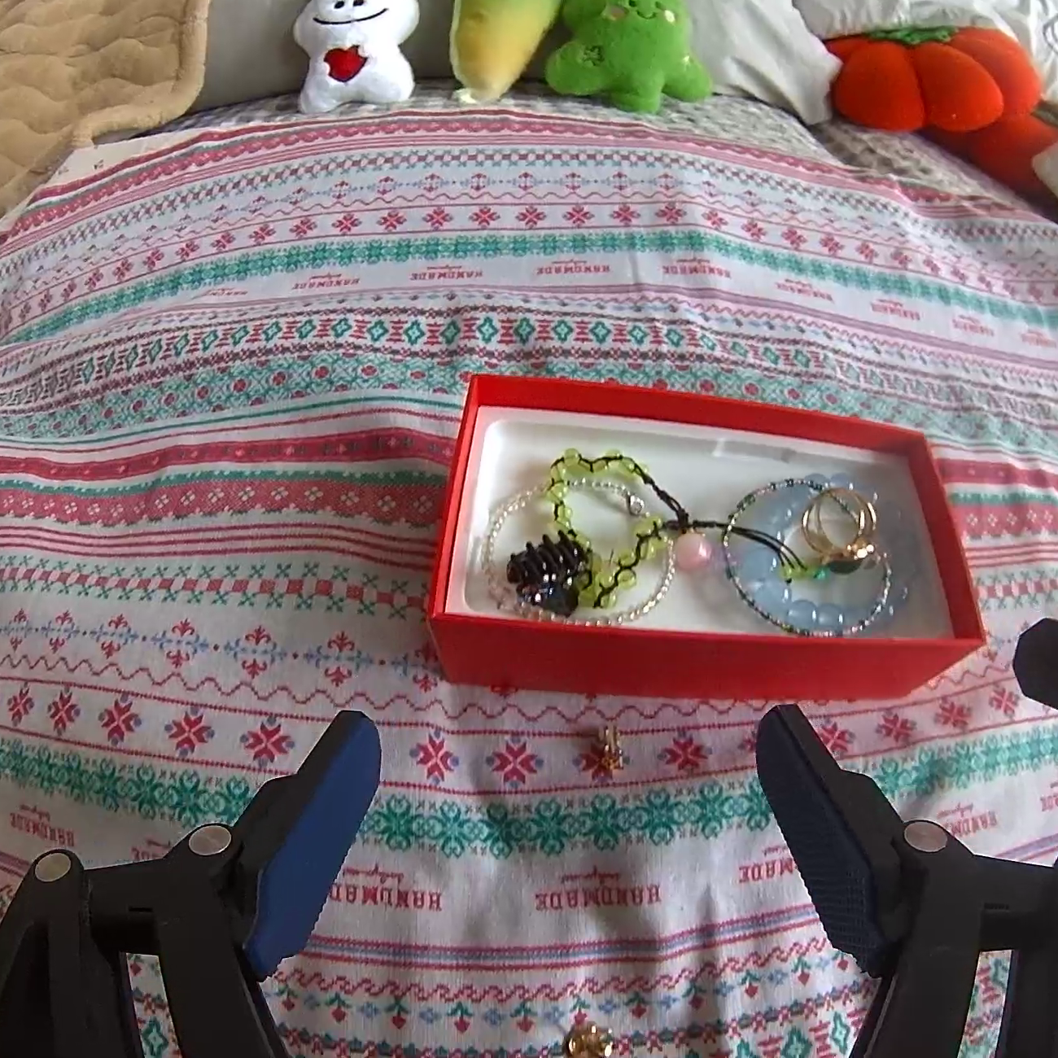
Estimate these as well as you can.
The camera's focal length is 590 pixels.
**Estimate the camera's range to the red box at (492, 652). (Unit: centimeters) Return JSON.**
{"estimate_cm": 17.3}

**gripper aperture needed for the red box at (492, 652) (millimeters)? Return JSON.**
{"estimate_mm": 109}

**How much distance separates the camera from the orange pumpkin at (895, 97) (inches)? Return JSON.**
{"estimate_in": 19.4}

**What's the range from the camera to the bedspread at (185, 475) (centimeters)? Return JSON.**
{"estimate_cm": 22.4}

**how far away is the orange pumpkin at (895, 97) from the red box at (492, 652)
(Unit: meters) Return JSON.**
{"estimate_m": 0.795}

